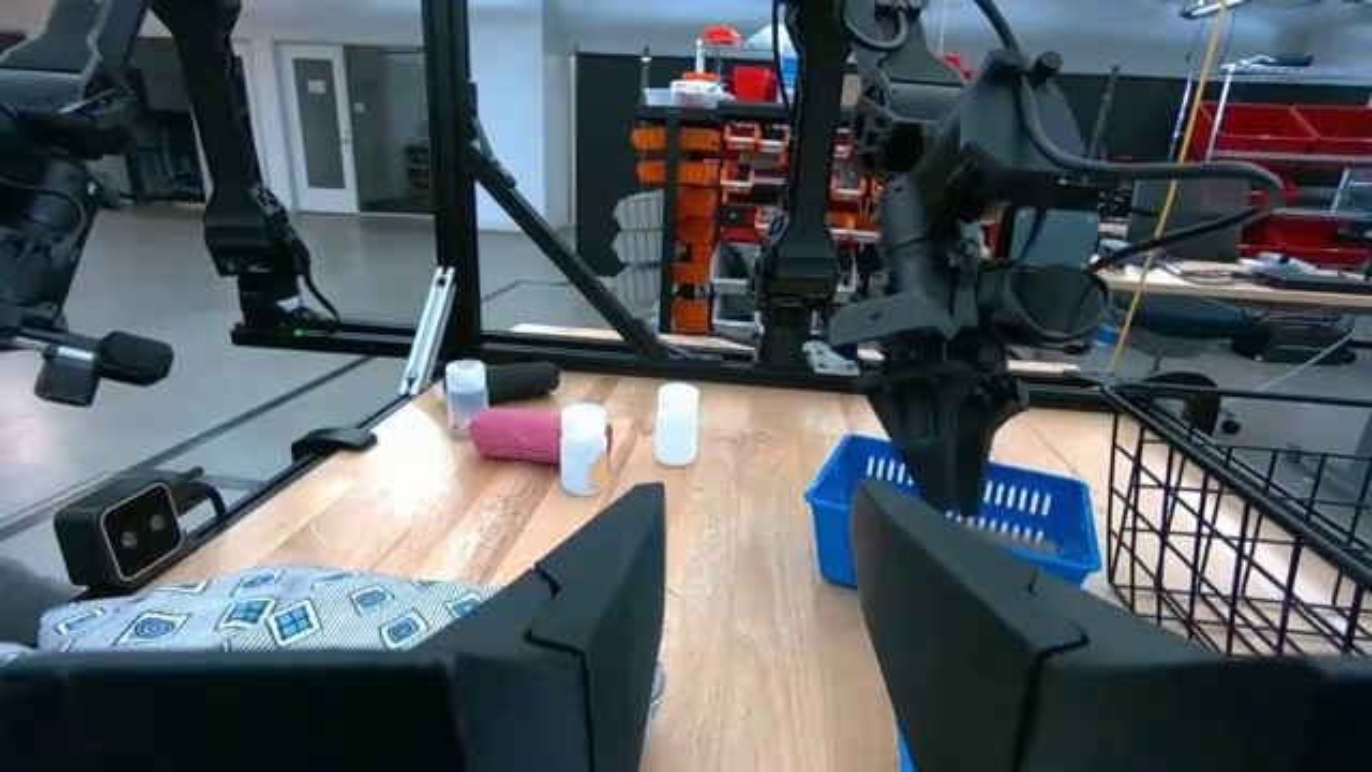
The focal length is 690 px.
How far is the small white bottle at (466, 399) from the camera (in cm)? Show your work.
Real span ≈ 5.9 cm
Opposite edges: (464, 360), (469, 427)
Apparent span = √((469 − 464)² + (427 − 360)²) = 67 px
Distance from the camera = focal length × real span ÷ apparent span = 690 × 5.9 ÷ 67 = 60.8 cm
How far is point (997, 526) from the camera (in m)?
0.45
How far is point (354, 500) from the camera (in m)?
0.49
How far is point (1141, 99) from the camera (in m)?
3.63
